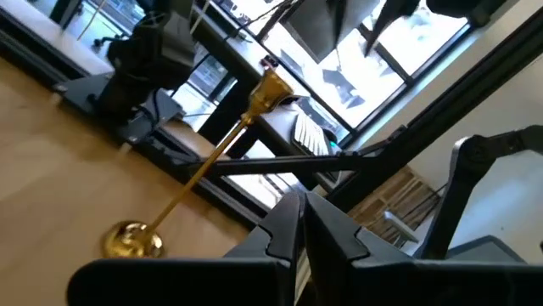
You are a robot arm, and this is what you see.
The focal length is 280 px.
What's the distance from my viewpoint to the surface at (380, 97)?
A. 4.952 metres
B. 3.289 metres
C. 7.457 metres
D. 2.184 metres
B
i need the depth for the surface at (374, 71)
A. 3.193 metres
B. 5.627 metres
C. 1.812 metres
A
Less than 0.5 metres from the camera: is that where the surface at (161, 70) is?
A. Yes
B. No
A
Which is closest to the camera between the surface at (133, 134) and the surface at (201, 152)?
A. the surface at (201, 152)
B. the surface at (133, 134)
B
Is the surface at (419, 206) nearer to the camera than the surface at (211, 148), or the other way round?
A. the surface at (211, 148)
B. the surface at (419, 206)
A
